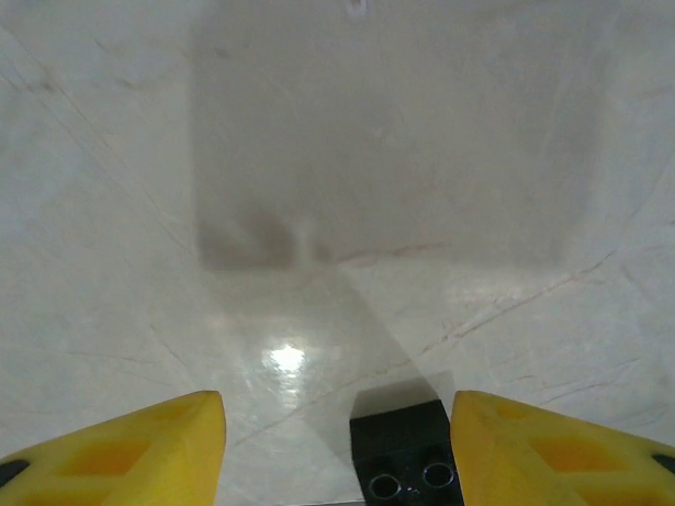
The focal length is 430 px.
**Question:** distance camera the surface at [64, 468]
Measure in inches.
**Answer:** The camera sees the surface at [64, 468] at a depth of 2.5 inches.

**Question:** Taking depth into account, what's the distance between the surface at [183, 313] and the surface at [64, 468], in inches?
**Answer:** The surface at [64, 468] lies at a distance from the surface at [183, 313] of about 3.0 inches.

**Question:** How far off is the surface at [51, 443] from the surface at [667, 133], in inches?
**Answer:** The straight-line distance between the surface at [667, 133] and the surface at [51, 443] is 6.4 inches.

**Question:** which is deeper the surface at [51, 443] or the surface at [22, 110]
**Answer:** Comparing the surface at [22, 110] and the surface at [51, 443], the more distant object is the surface at [22, 110].

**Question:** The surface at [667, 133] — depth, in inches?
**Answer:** From the look of it, the surface at [667, 133] is 4.8 inches from the camera.

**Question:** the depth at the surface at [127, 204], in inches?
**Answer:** Looking through the camera, the surface at [127, 204] is about 5.0 inches away.

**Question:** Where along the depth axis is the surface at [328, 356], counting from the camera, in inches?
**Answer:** The surface at [328, 356] appears at a camera distance of 5.5 inches.

